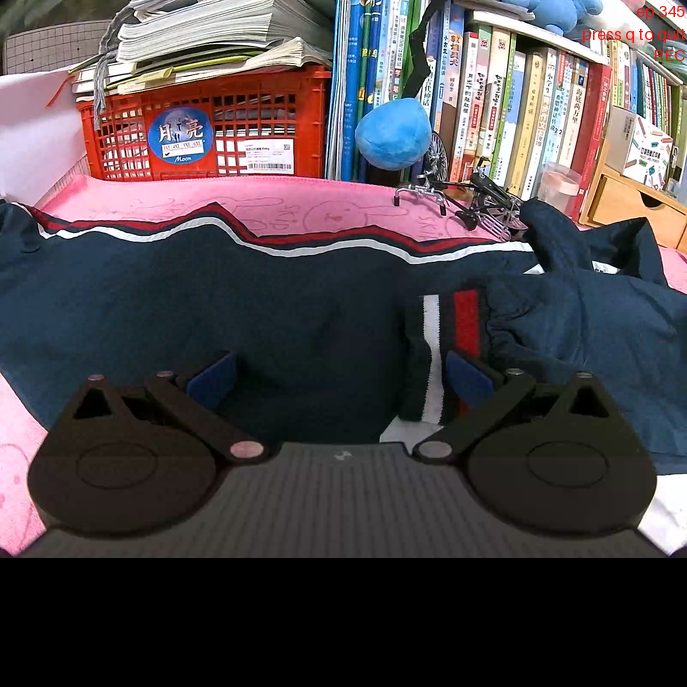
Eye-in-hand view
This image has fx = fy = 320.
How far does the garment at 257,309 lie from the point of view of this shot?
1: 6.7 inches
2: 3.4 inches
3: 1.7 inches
1
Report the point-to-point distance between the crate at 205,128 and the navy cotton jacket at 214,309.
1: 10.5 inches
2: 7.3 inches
1
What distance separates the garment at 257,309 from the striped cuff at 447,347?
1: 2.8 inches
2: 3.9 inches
2
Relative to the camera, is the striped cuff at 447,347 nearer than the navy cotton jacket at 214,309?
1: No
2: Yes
2
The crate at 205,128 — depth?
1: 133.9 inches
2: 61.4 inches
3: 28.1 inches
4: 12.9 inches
4
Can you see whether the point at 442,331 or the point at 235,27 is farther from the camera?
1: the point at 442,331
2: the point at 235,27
2
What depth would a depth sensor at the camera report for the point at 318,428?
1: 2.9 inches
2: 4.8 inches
2
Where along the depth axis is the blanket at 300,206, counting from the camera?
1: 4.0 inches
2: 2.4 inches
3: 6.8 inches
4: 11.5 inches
4
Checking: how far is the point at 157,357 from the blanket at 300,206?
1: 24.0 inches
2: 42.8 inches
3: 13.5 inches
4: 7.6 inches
4
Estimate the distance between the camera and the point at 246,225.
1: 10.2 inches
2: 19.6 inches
1
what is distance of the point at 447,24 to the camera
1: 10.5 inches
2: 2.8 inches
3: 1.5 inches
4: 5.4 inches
1
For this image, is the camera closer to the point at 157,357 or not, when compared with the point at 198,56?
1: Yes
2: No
1
